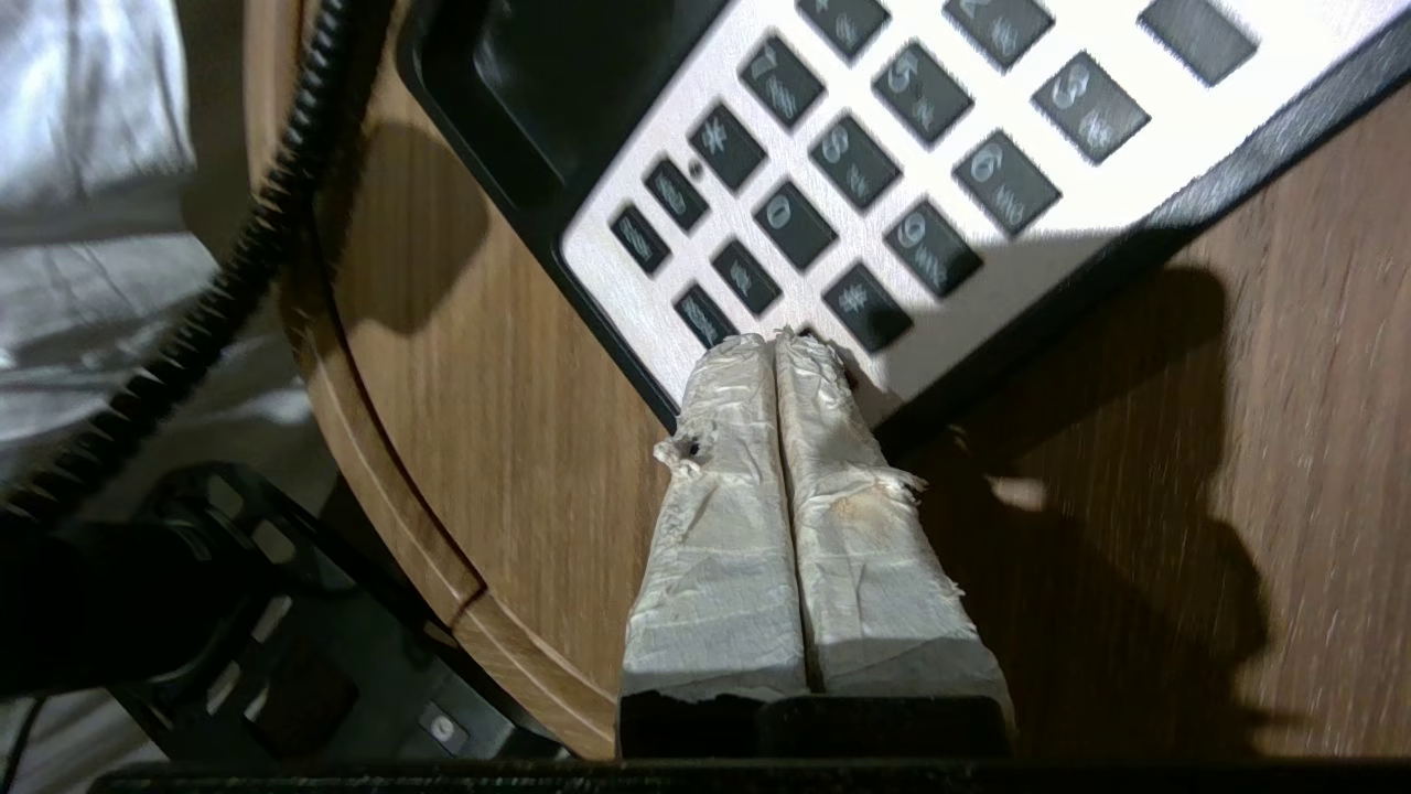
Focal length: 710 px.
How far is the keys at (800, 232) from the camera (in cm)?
13.4
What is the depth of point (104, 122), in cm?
32.2
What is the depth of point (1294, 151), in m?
0.10
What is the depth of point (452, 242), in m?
0.21
